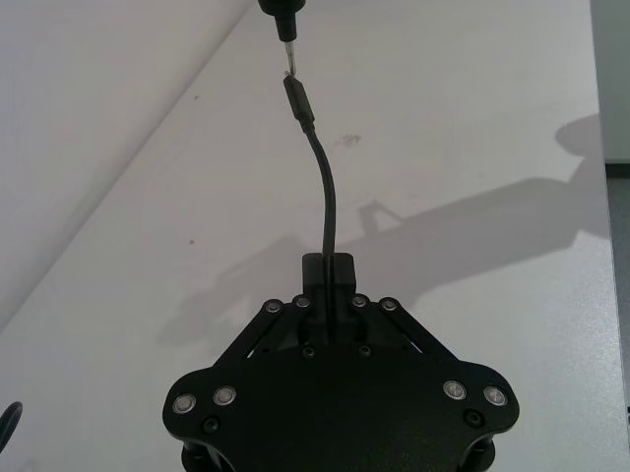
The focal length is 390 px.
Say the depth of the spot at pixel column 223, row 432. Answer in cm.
9.6 centimetres.
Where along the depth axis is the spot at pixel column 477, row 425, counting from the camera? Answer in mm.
I'd estimate 99 millimetres.
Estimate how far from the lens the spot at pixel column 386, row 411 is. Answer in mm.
101 millimetres.
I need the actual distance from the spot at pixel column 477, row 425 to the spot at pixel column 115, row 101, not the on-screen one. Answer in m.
roughly 0.552 metres
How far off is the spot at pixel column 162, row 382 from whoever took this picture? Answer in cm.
The depth is 30.2 centimetres.
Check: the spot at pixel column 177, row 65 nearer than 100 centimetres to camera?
yes
